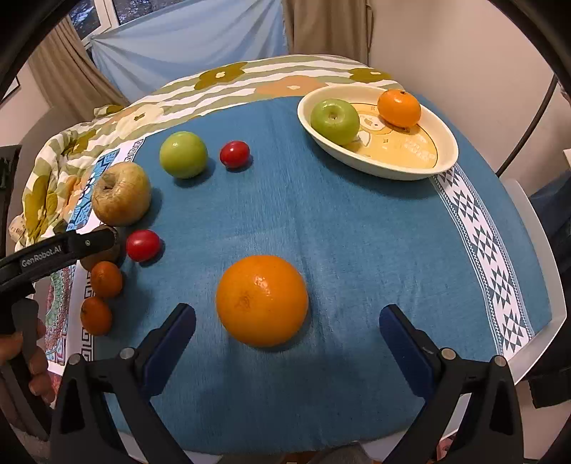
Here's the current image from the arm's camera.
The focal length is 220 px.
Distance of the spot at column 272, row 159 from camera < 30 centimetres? yes
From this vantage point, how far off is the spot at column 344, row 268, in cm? 16.4 centimetres from the camera.
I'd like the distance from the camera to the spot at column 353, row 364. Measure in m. Somewhere near 0.130 metres.
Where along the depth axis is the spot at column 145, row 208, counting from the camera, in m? 0.197 metres, roughly.
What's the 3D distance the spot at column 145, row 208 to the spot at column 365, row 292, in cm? It's about 22.6 centimetres.
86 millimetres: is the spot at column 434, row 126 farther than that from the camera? yes
